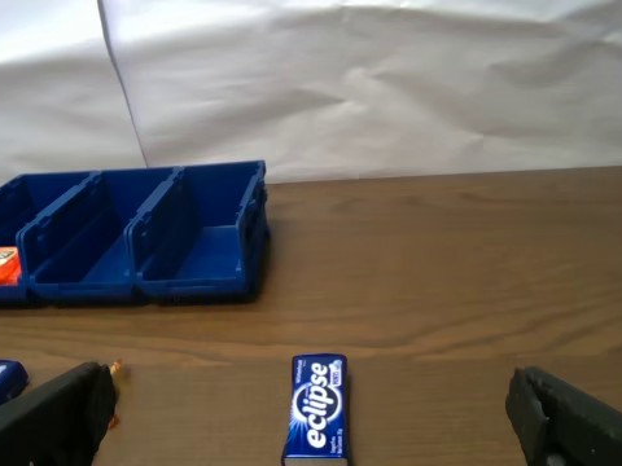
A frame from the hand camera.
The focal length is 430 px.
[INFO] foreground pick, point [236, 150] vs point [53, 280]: point [53, 280]
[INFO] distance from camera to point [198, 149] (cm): 60.0
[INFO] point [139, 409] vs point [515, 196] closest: point [139, 409]
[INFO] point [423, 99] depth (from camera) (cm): 55.1
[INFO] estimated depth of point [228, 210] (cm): 50.7
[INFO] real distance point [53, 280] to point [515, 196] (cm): 52.9
